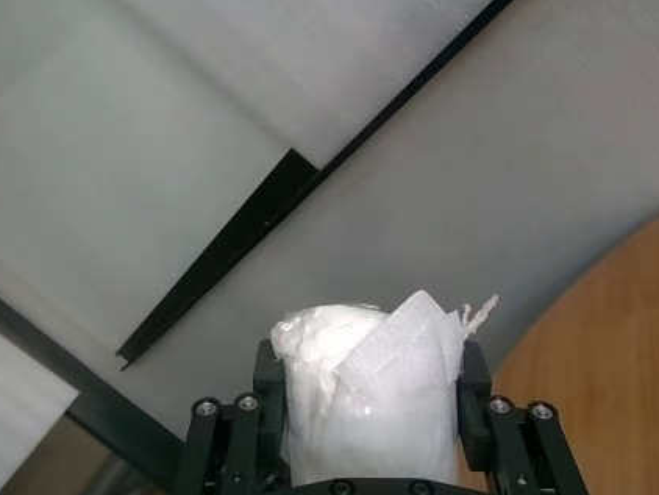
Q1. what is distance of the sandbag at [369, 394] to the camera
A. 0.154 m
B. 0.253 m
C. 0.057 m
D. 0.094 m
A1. A

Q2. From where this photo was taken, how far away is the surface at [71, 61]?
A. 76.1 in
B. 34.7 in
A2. B

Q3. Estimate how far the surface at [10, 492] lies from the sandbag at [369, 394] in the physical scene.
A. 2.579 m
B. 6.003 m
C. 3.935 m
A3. A

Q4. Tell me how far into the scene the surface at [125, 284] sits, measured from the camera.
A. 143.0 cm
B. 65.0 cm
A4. A

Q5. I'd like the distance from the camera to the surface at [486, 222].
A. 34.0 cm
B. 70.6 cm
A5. B

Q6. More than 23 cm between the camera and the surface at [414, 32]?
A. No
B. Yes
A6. B

